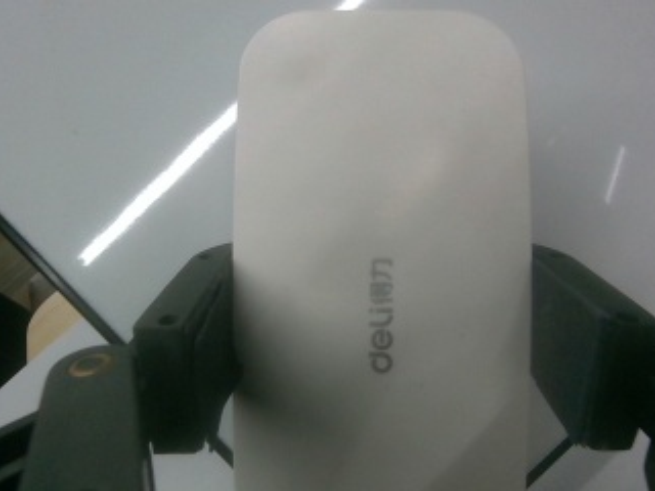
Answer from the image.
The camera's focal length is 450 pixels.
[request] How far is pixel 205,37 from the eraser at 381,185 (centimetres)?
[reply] 6.7 cm
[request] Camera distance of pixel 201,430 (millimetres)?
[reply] 71 mm
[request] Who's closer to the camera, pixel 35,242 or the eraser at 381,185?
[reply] The eraser at 381,185
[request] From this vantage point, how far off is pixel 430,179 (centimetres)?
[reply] 8.9 cm
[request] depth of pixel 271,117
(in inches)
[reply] 3.6 in
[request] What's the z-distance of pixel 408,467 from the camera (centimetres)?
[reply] 8.8 cm
